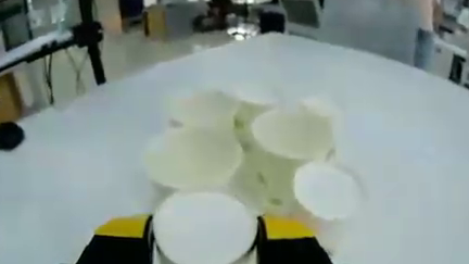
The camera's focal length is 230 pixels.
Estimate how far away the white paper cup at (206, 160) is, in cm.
16.4
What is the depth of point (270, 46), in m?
0.798
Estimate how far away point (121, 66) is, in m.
3.460
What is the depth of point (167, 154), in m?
0.169
